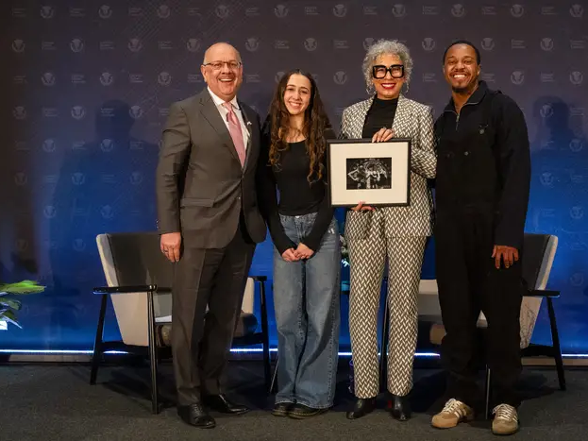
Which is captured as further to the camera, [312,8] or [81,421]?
[312,8]

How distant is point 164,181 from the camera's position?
12.2ft

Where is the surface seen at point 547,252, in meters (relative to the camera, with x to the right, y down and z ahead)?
(1.62, 0.21, 4.56)

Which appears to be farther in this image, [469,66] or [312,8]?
[312,8]

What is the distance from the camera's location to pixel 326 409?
387cm

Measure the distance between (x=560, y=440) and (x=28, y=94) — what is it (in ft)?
14.0

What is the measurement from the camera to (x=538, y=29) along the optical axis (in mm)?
5095

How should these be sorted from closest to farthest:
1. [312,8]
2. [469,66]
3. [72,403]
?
[469,66], [72,403], [312,8]

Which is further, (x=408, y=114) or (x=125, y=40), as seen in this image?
(x=125, y=40)

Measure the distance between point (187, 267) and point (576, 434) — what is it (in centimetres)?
214

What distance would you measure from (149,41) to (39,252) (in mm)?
1783

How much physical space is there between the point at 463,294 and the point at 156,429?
172 cm

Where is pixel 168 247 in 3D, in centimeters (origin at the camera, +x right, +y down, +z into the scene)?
(-65, 14, 375)

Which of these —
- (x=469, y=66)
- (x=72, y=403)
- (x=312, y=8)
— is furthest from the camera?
(x=312, y=8)

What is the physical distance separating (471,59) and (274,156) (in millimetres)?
1097

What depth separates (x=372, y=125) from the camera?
3.69m

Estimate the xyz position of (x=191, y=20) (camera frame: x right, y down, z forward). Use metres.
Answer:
(-0.75, -1.46, 5.26)

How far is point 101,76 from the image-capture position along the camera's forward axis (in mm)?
5319

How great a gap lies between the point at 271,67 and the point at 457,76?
1980 millimetres

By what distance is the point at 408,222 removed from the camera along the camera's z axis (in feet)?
11.9

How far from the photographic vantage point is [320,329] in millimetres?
3742

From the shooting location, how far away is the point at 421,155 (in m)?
3.61

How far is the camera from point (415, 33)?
5.14 meters
